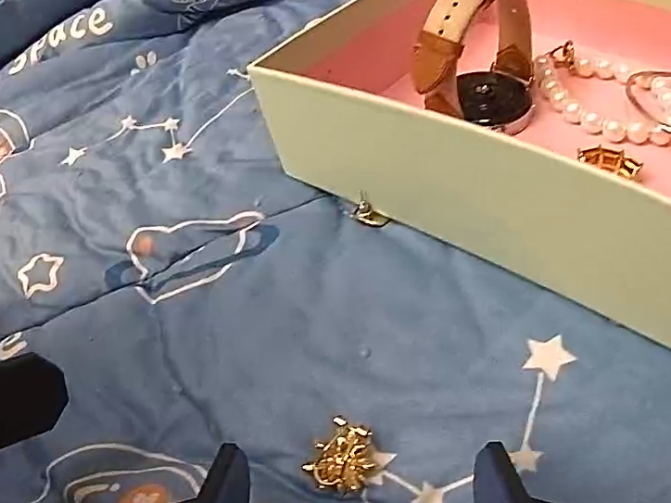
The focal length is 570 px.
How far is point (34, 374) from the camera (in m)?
0.108
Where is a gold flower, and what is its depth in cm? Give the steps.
Location: (343, 463)
Opposite edges: (325, 490), (369, 430)
Size in the image = √((369 − 325)² + (490 − 430)²) = 74 px
Actual size ≈ 1.9 cm
Distance from the camera = focal length × actual size / size in the image = 570 × 1.9 / 74 = 14.6 cm
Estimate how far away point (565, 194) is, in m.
0.131
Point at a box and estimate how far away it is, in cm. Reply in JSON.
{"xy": [546, 228], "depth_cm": 14.3}
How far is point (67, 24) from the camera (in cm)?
28.1
